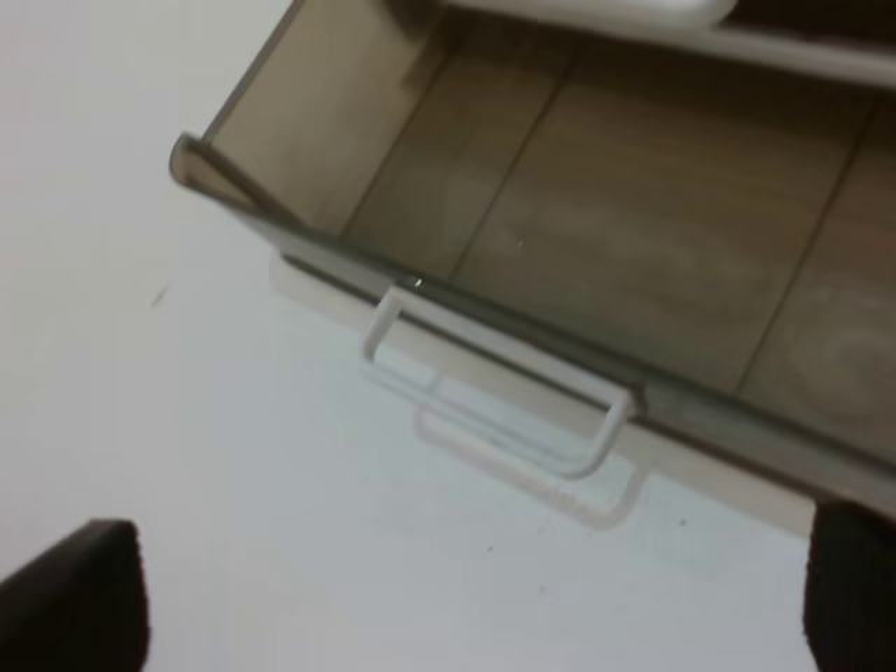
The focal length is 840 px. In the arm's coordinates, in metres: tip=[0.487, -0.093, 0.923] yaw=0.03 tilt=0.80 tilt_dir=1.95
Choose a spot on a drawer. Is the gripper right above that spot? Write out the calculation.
Drawer: pixel (604, 212)
Where the gripper would land: (654, 611)
Gap right in the picture ≈ -0.008 m
Gap up in the picture ≈ 0.171 m
Picture right, in the arm's axes = (cos(yaw), sin(yaw)) = (cos(0.03), sin(0.03)) = (1.000, 0.030)
Picture up, in the arm's axes = (-sin(yaw), cos(yaw)) = (-0.030, 1.000)
Move = gap right × picture right + gap up × picture up = -0.008 × (1.000, 0.030) + 0.171 × (-0.030, 1.000) = (-0.013, 0.171) m
Goal = tip + move = (0.487, -0.093) + (-0.013, 0.171) = (0.474, 0.078) m
Distance to move = √((-0.013)² + 0.171²) = 0.171 m
Lined up (within 0.02 m)? 0.171 ≥ 0.02, so no
